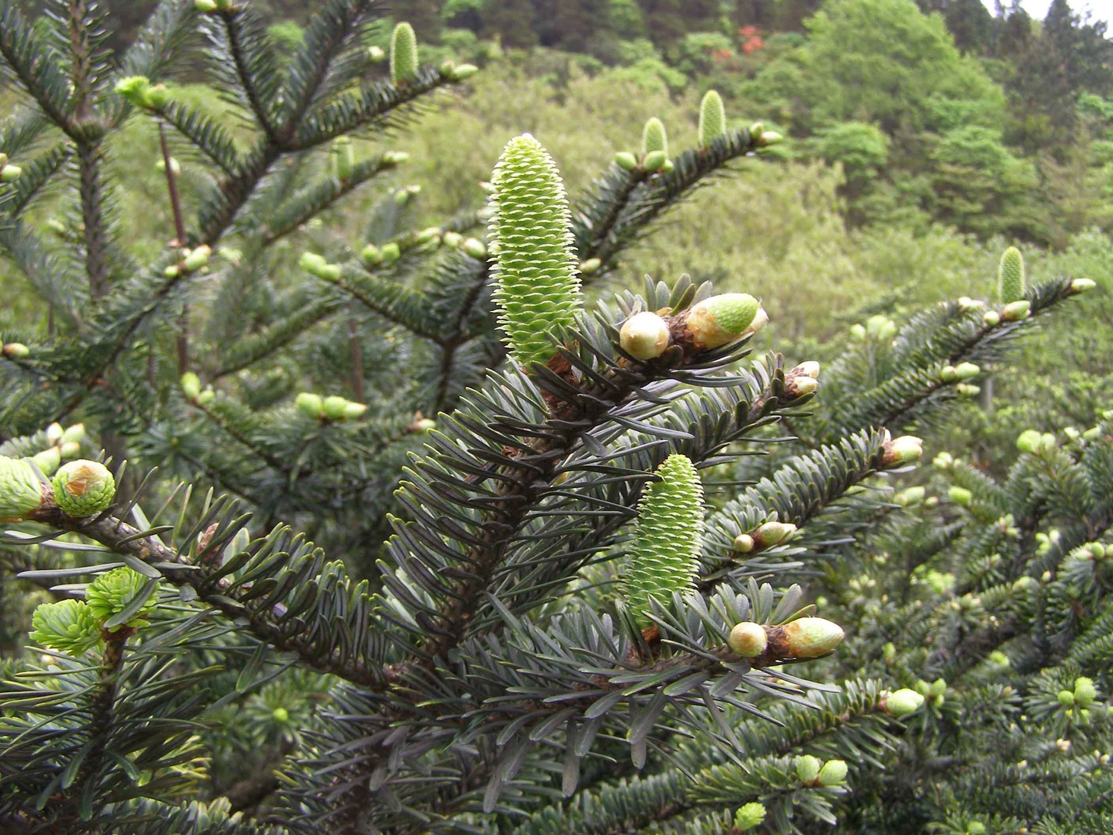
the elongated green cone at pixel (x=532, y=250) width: 2.0cm
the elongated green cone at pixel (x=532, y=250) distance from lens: 24.0cm
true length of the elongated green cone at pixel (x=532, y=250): 5.8cm
